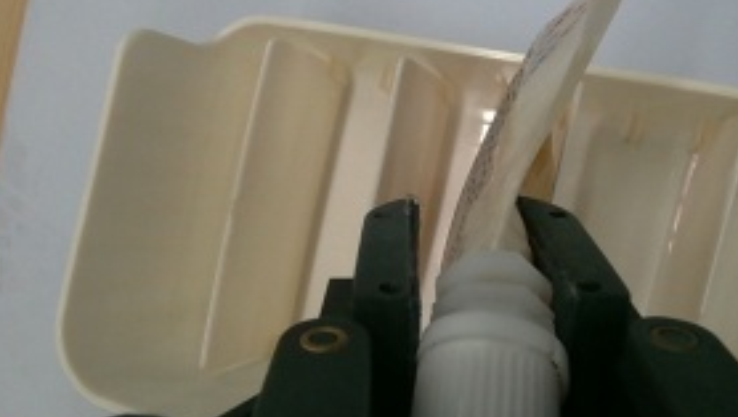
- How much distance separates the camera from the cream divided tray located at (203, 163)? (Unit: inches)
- Roughly 9.2 in.
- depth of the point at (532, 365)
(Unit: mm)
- Roughly 75 mm.
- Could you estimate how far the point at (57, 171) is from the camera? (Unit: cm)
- Roughly 31.8 cm.
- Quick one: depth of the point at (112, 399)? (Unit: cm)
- Roughly 19.2 cm.
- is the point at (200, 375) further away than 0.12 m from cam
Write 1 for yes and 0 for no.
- 1
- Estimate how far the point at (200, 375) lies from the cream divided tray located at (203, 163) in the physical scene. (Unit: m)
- Roughly 0.082 m.
